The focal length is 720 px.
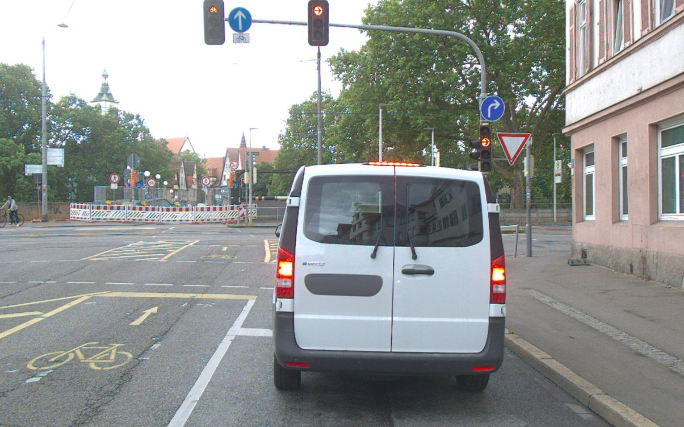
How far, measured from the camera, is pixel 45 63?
151 feet

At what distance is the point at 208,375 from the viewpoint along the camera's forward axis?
669 cm

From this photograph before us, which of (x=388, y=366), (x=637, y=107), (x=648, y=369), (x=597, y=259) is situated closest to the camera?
(x=388, y=366)

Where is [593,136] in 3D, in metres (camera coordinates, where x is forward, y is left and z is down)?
(17.49, -6.12, -1.78)

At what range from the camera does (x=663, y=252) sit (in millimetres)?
13435

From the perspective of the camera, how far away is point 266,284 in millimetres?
13609

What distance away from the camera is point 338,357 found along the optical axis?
534 cm

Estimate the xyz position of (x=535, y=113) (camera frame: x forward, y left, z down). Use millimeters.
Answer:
(49007, -13226, -6542)

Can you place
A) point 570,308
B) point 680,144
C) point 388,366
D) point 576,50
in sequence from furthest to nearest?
point 576,50 → point 680,144 → point 570,308 → point 388,366

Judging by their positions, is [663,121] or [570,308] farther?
[663,121]

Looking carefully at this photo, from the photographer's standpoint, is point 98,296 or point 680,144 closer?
point 98,296

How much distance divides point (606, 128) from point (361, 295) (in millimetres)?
12928

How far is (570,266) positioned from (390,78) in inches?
1074

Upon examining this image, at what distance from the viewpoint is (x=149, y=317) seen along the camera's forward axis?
998 centimetres

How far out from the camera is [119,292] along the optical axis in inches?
476

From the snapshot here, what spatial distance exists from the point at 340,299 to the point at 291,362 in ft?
1.90

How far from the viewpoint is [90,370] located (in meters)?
6.83

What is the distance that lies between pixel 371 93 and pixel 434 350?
40.0 metres

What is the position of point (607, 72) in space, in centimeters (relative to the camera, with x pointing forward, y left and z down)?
(1638, -606, -308)

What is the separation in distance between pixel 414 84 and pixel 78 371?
41.5 meters

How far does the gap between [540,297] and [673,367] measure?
16.3 feet

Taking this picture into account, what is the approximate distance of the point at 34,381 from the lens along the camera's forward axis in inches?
249

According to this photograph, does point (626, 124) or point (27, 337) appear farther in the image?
point (626, 124)
